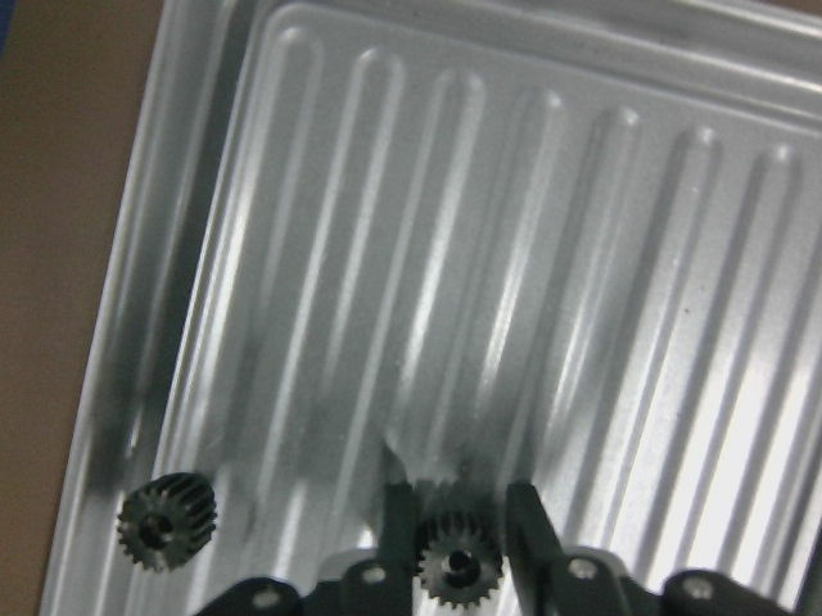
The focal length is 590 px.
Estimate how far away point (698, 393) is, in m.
0.149
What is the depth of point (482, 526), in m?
0.147
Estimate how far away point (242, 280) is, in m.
0.150
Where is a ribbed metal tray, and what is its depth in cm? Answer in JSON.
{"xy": [511, 236], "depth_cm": 14.7}
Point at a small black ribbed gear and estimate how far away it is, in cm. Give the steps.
Position in the image: (167, 516)
Edges: (149, 484), (189, 557)
Size in pixels = sqrt((189 - 149)**2 + (557 - 484)**2) = 83 px
True size ~ 2.0 cm
Depth = focal length * true size / size in pixels = 590 * 2.0 / 83 = 14.2 cm
